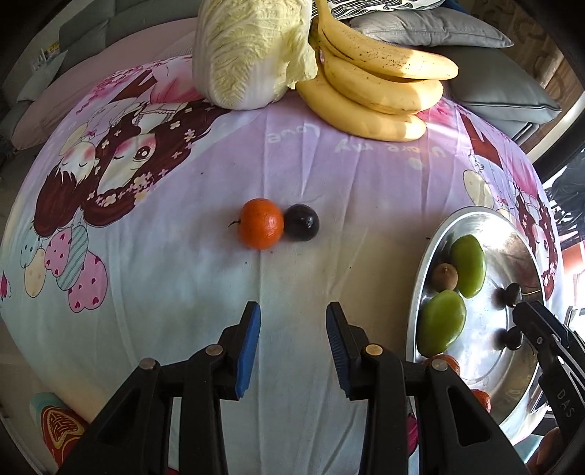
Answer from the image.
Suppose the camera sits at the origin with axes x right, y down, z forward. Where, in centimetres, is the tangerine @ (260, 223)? (-2.0, -1.8, 14.6)
